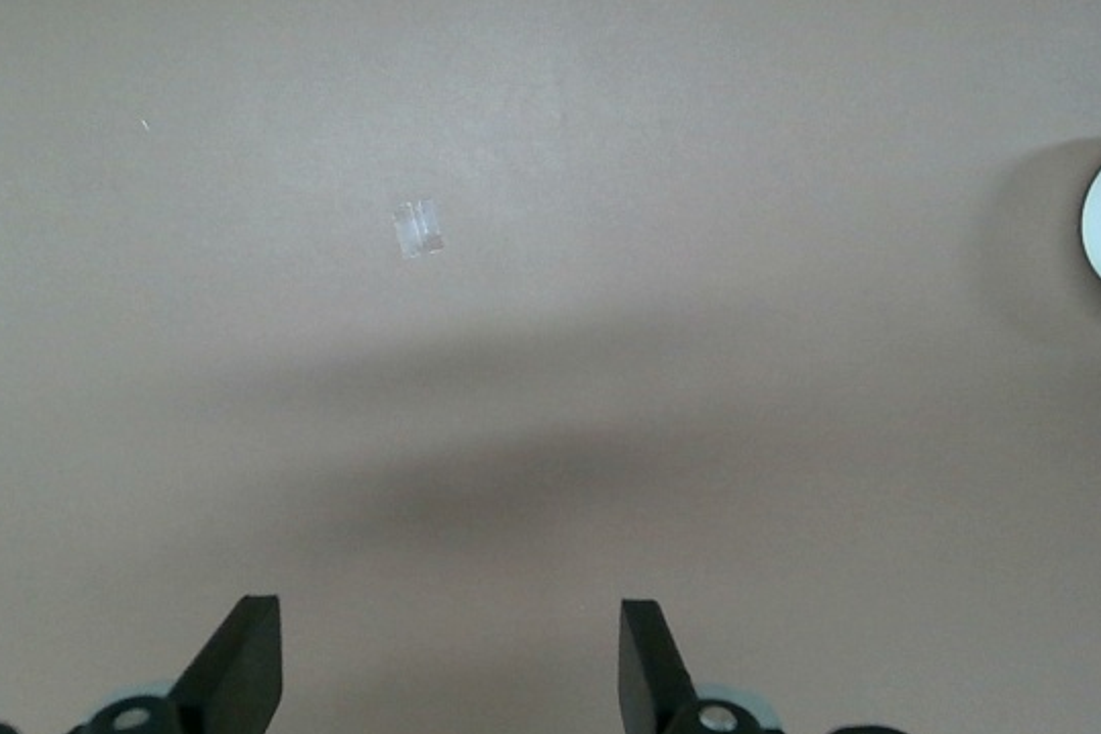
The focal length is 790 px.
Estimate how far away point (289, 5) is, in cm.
43.1
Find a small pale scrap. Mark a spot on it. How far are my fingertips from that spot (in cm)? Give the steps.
Where the fingertips would meet: at (451, 631), depth ≈ 16.4 cm
Small pale scrap: at (415, 219), depth ≈ 44.7 cm
Ahead = object depth - fingertip depth = 44.7 - 16.4 = 28.3 cm
Right of the fingertips ≈ -3.8 cm
Down from the fingertips ≈ -12.5 cm
Distance = √(ahead² + right² + down²) = √(28.3² + (-3.8)² + (-12.5)²) = 31.2 cm
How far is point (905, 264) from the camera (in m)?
0.459
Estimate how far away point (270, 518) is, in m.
0.465
